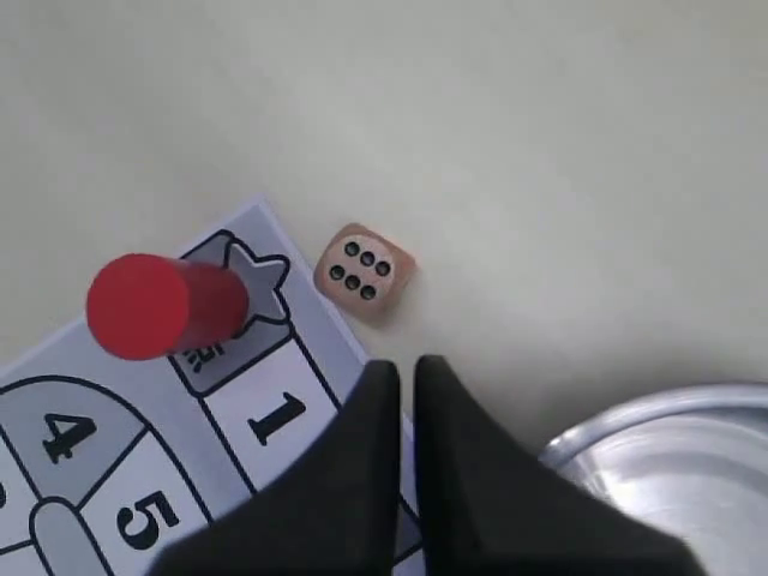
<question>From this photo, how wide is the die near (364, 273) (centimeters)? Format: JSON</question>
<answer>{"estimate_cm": 3.0}</answer>
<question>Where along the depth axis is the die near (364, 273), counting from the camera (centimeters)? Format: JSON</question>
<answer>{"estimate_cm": 20.6}</answer>
